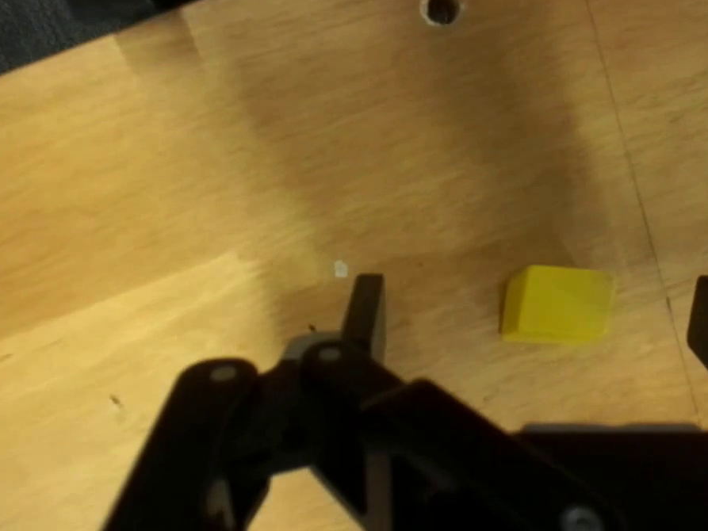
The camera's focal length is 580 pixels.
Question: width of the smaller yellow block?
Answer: 3.2 cm

